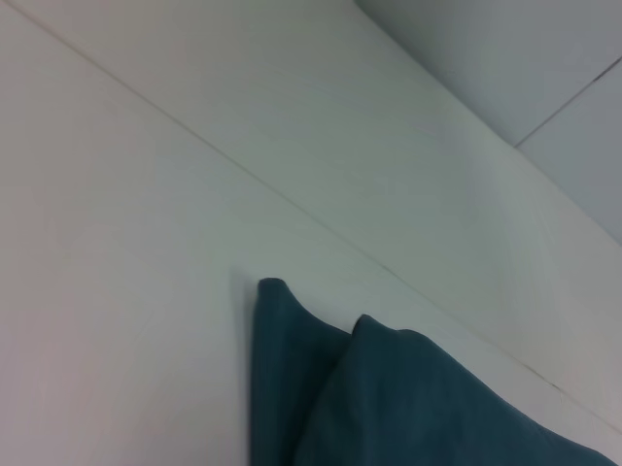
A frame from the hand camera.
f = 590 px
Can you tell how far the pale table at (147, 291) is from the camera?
0.226 m.
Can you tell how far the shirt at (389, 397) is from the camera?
0.264 m.
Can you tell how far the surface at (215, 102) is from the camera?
0.362 m.
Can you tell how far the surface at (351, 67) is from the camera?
0.619 m.
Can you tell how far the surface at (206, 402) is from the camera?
0.212 m.
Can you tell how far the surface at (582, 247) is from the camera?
0.844 m.
